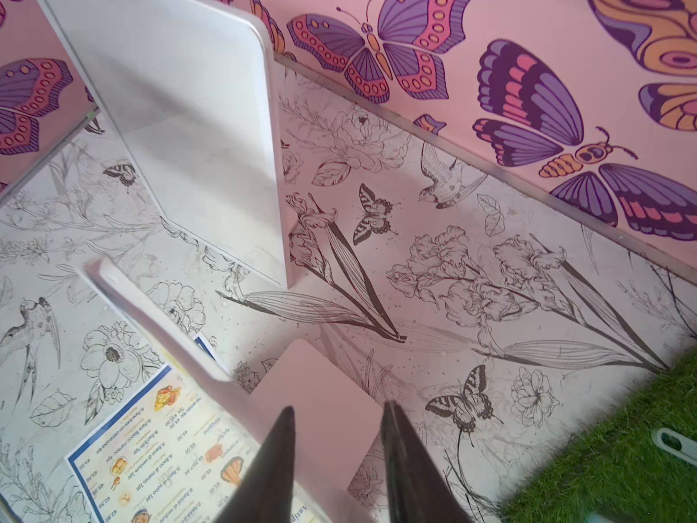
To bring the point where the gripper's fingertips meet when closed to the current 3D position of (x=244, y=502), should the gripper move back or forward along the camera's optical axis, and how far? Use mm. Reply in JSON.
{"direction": "back", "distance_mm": 35}

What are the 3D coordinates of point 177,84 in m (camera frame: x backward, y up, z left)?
(-0.223, 0.129, 0.134)

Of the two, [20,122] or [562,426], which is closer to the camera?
[562,426]

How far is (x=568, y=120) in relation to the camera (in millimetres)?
380

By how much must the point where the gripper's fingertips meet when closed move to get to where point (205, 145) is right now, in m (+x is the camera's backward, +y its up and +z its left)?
(-0.164, 0.147, 0.127)

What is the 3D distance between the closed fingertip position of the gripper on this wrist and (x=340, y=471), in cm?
32.2

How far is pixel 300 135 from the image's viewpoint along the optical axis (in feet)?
1.640

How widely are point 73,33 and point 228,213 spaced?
0.186 meters

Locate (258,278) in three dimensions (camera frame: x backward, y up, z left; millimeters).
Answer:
(-429, -22, 134)

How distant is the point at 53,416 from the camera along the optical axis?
38.0 cm

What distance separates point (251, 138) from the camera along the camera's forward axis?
22.5 centimetres

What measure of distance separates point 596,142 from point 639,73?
86 millimetres

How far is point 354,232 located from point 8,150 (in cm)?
64.8

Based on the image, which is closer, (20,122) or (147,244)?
(147,244)

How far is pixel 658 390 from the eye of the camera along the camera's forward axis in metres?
0.357

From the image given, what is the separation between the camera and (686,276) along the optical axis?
1.382 feet

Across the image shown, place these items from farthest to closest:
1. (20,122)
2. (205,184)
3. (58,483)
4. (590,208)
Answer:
1. (20,122)
2. (590,208)
3. (58,483)
4. (205,184)

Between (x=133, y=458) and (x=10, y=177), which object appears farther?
(x=10, y=177)

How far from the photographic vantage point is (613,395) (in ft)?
1.242

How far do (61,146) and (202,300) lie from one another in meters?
0.400

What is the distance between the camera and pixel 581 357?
392 mm

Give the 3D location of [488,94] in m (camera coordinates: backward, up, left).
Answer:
(-0.411, 0.217, -0.194)

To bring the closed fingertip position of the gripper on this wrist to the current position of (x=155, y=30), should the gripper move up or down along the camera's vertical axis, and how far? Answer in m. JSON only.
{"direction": "up", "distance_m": 0.196}

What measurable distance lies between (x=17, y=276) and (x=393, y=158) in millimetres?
613

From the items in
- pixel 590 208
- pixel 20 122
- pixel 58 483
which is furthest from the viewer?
pixel 20 122

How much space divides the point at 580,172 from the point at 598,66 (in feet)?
0.466

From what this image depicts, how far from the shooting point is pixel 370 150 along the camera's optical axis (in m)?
0.488
